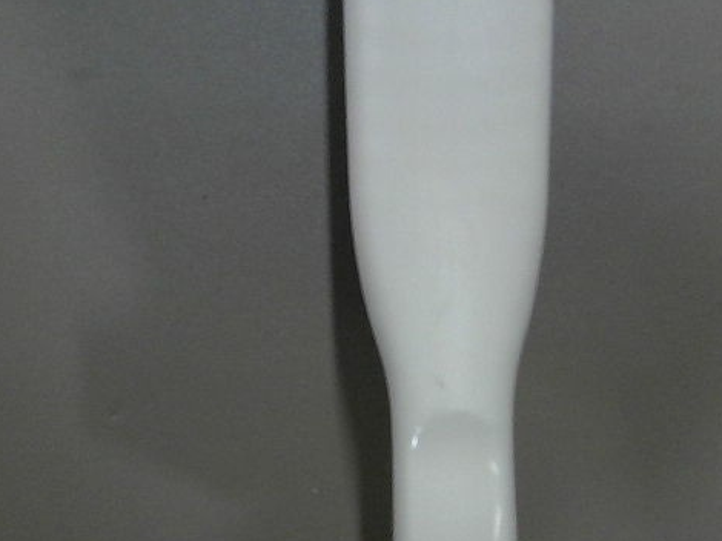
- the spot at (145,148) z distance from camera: 7.5 inches.
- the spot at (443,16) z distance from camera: 5.3 inches.
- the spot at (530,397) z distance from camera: 7.8 inches.
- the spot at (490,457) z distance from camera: 5.4 inches.
